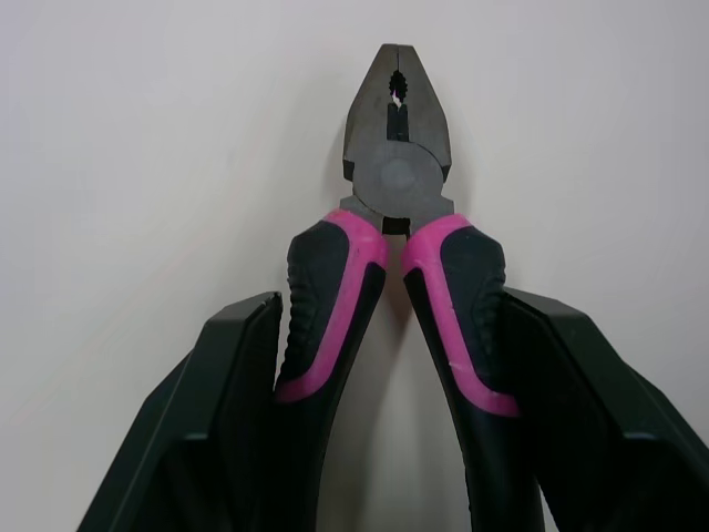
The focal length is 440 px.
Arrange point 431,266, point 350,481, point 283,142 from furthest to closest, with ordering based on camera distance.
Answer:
point 283,142 > point 350,481 > point 431,266

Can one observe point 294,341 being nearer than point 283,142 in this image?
Yes

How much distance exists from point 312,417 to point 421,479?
0.153ft

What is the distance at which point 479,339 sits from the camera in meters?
0.08

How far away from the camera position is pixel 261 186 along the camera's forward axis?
0.15 metres

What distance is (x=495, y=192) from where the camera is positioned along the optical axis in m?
0.14

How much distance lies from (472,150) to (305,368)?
104 millimetres

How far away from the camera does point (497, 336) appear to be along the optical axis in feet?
0.27

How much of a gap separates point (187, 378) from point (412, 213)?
60mm

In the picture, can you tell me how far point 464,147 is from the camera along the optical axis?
150 mm

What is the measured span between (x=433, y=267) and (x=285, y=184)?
3.16 inches

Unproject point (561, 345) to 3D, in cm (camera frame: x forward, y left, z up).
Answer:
(6.6, -3.2, -1.2)

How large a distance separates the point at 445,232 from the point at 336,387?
39 mm

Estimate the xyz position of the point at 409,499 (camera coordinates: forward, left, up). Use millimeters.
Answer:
(106, -14, -56)

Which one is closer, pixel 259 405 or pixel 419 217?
pixel 259 405

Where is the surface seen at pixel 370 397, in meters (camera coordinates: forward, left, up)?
(0.117, -0.005, -0.034)

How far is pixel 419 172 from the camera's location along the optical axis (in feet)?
0.34

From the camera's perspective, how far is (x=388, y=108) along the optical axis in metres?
0.12

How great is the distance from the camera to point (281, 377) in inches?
3.25

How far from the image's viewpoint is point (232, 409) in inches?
2.43

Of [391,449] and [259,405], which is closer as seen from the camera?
[259,405]

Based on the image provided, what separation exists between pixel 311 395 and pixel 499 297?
0.04 m

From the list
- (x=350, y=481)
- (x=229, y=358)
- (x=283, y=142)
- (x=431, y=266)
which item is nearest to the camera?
(x=229, y=358)
